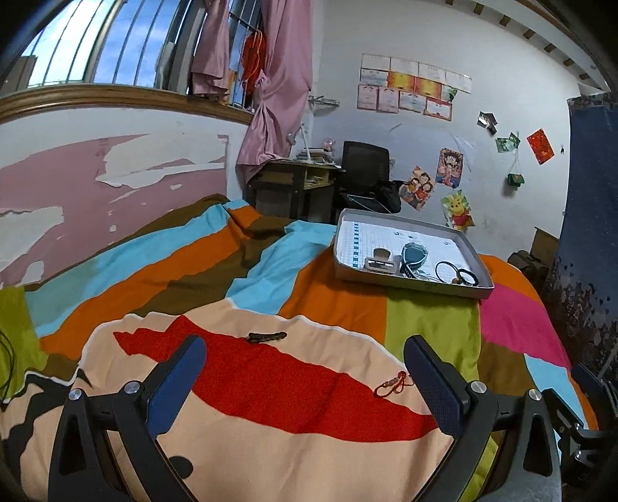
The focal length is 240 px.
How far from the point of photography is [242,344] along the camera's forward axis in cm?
31.4

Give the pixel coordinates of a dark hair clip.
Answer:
[267, 336]

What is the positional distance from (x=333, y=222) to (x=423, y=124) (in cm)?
137.1

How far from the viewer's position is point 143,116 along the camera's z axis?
55.8 centimetres

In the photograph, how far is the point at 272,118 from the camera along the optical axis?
4.466 feet

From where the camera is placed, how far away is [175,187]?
0.837m

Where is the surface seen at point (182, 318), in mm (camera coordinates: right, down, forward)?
(-190, 77, 330)

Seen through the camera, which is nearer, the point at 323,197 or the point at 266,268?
the point at 266,268

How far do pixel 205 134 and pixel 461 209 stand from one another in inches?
87.38

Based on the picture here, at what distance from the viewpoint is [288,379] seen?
0.889ft

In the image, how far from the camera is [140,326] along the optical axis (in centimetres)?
36.7

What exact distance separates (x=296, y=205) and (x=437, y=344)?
1.063 metres

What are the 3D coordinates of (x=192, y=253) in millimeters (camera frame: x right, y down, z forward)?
(-357, -50, 691)

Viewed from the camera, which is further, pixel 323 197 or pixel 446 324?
pixel 323 197

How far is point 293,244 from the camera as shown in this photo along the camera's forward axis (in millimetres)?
608

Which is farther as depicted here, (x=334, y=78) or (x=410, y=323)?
(x=334, y=78)

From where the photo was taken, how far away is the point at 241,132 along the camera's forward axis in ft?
3.739

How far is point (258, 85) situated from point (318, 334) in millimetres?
1455
